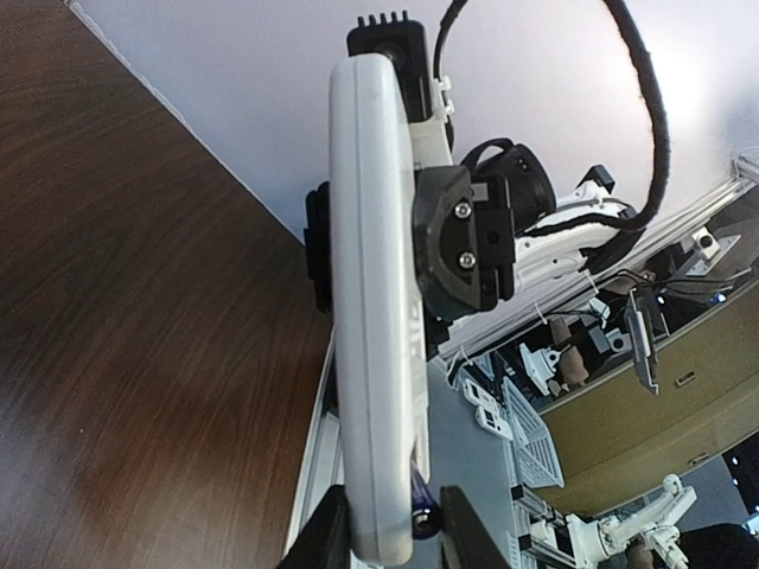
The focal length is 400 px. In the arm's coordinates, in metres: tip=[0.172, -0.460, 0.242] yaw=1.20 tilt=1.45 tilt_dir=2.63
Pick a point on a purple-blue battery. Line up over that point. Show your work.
Purple-blue battery: at (423, 507)
Where the gripper would land: (126, 566)
Error right in the picture ≈ -0.003 m
Error up in the picture ≈ -0.006 m (measured in the arm's xy plane; from this camera angle, the point appears above the landing spot)
Picture right, in the arm's axes = (cos(yaw), sin(yaw)) = (cos(1.20), sin(1.20)) = (0.362, 0.932)
Picture up, in the arm's axes = (-sin(yaw), cos(yaw)) = (-0.932, 0.362)
Move = error right · picture right + error up · picture up = -0.003 · (0.362, 0.932) + (-0.006) · (-0.932, 0.362) = (0.005, -0.005) m
Target = tip + move = (0.172, -0.460) + (0.005, -0.005) = (0.177, -0.465) m
Length of the move = √(0.005² + (-0.005)²) = 0.007 m
Already lined up (within 0.02 m)? 0.007 < 0.02, so yes
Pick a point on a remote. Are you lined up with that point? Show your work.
Remote: at (374, 296)
Where the gripper would land: (126, 566)
Error right in the picture ≈ -0.040 m (measured in the arm's xy plane; from this camera angle, the point appears right of the landing spot)
Error up in the picture ≈ 0.021 m
Picture right, in the arm's axes = (cos(yaw), sin(yaw)) = (cos(1.20), sin(1.20)) = (0.362, 0.932)
Picture up, in the arm's axes = (-sin(yaw), cos(yaw)) = (-0.932, 0.362)
Move = error right · picture right + error up · picture up = -0.040 · (0.362, 0.932) + 0.021 · (-0.932, 0.362) = (-0.034, -0.030) m
Target = tip + move = (0.172, -0.460) + (-0.034, -0.030) = (0.138, -0.490) m
Length of the move = √((-0.034)² + (-0.030)²) = 0.045 m
Lined up (within 0.02 m)? 0.045 ≥ 0.02, so no
